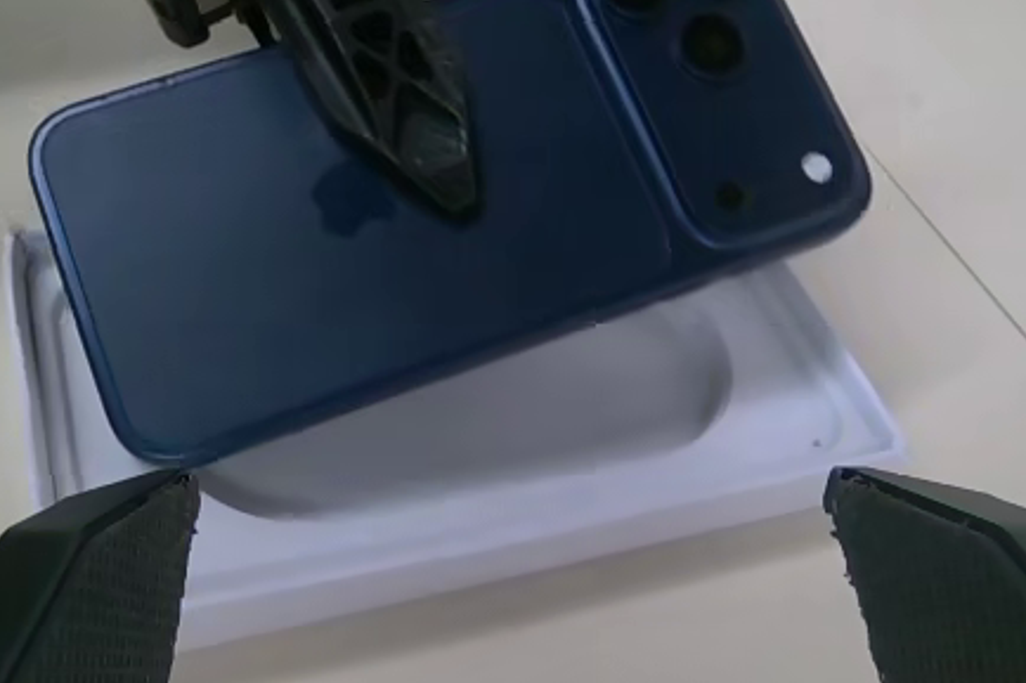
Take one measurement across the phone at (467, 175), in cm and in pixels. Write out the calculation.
Actual size ≈ 14.9 cm
Edges: (73, 307), (811, 61)
Size in the image = √((811 − 73)² + (307 − 61)²) = 778 px
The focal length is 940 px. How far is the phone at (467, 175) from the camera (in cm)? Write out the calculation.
Distance from the camera = focal length × actual size / size in the image = 940 × 14.9 / 778 = 18.0 cm
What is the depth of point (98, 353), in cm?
16.8
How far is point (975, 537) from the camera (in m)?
0.075
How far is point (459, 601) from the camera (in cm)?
17.5
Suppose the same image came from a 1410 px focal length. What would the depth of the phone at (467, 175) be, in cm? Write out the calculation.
Distance from the camera = focal length × actual size / size in the image = 1410 × 14.9 / 778 = 27.0 cm
